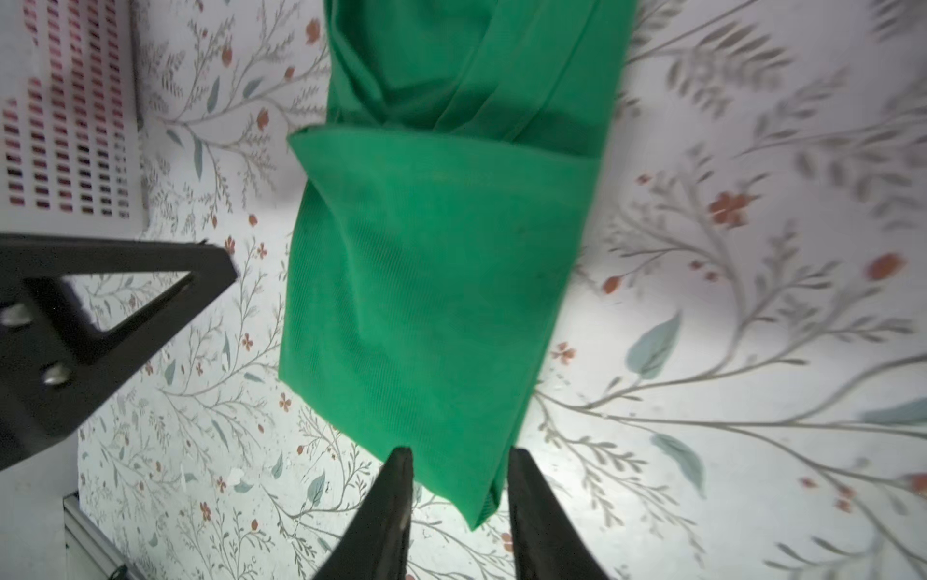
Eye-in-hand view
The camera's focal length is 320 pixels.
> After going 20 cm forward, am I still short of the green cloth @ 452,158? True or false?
false
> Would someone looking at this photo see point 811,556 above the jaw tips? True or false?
false
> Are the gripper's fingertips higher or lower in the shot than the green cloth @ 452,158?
lower
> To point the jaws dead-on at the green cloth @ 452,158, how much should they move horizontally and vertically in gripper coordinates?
left: 0.2 cm; up: 6.9 cm
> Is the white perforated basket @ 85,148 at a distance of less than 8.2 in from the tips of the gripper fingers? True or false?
false
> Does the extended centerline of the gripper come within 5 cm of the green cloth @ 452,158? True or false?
false
